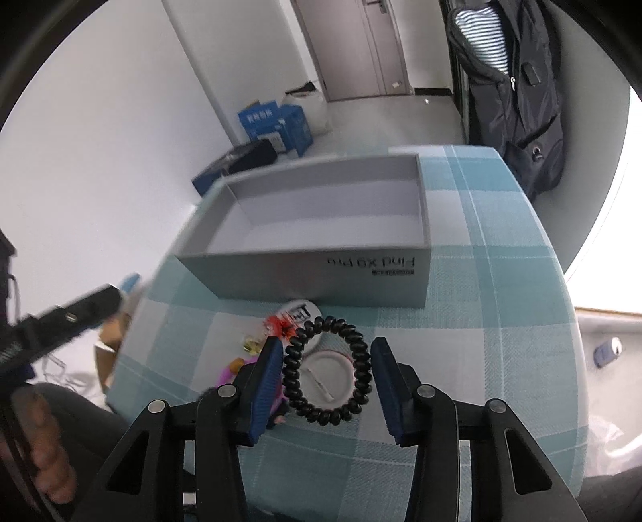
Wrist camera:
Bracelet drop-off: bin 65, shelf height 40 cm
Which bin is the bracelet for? Bin 65
How far away does the spot at (249, 323) sit from the point where this was shot? 7.6 inches
The spot at (422, 352) nearer to the lens than the small red charm at (278, 323)? (Y/N) Y
What margin of depth does the open grey phone box at (321, 237) have over the spot at (321, 352)? 2.4 inches
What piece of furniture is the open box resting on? A cloth-covered table
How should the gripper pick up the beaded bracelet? Pinch the beads gently on opposite sides and lift slowly so the loop isn't stretched.
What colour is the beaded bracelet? Dark brown or black
Where along the depth axis is the spot at (268, 355), counting from the camera? 3.9 inches
